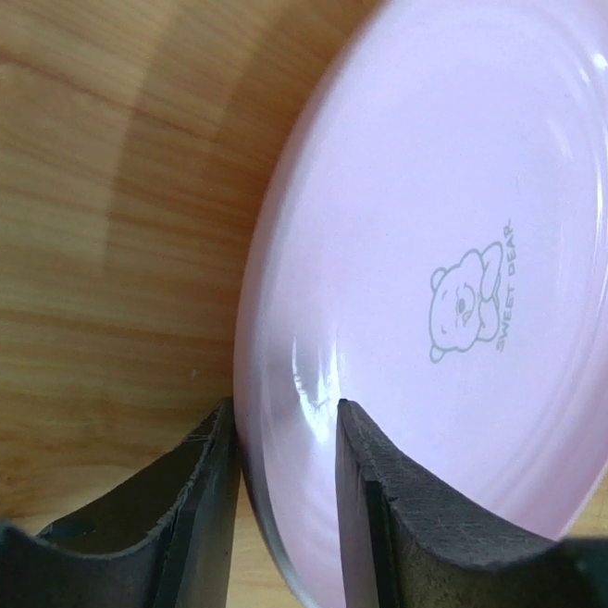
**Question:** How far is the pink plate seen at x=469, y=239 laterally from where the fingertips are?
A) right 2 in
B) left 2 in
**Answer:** A)

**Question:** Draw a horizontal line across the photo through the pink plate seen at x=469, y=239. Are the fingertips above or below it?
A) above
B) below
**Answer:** B)

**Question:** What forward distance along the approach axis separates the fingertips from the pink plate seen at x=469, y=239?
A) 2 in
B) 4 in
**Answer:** A)

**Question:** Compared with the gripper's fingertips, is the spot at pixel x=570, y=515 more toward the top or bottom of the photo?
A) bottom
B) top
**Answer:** A)

